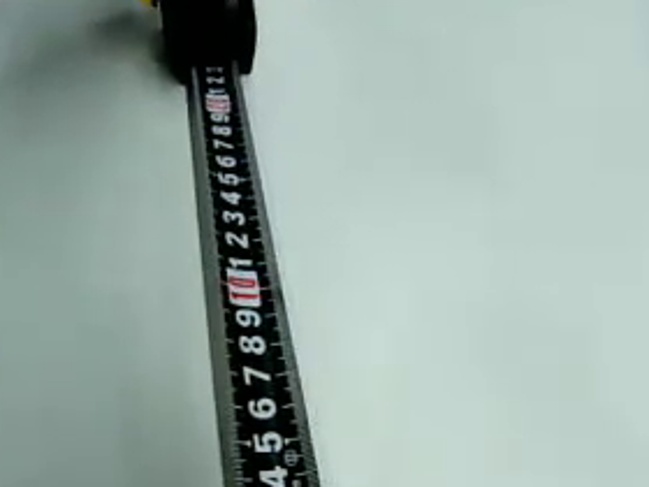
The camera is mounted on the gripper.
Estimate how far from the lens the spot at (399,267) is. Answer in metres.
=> The spot at (399,267) sits about 0.171 metres away.
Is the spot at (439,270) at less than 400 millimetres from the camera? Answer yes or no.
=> yes
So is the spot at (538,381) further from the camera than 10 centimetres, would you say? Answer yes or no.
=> yes
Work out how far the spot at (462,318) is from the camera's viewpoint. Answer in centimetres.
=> I'd estimate 16.1 centimetres.
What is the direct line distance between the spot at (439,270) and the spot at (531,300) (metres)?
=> Roughly 0.037 metres.
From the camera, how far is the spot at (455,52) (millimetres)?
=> The spot at (455,52) sits about 262 millimetres away.
